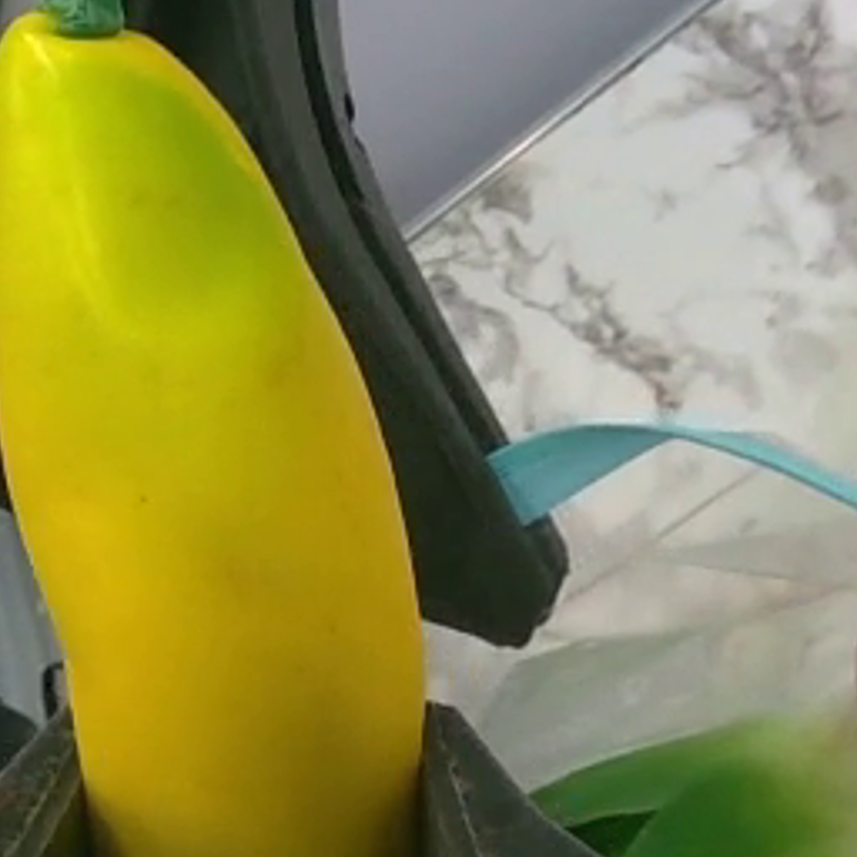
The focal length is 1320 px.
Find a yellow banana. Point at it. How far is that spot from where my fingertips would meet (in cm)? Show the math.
Where the fingertips would meet: pixel (269, 733), depth ~ 14.9 cm
Yellow banana: pixel (185, 416), depth ~ 9.6 cm
Ahead = object depth - fingertip depth = 9.6 - 14.9 = -5.3 cm
Right of the fingertips ~ -0.4 cm
Down from the fingertips ~ -3.0 cm
Straight-line distance = sqrt(ahead**2 + right**2 + down**2) = sqrt((-5.3)**2 + (-0.4)**2 + (-3.0)**2) = 6.1 cm
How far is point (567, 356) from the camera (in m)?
0.552
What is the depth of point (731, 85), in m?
0.575
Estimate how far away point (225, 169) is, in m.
0.098
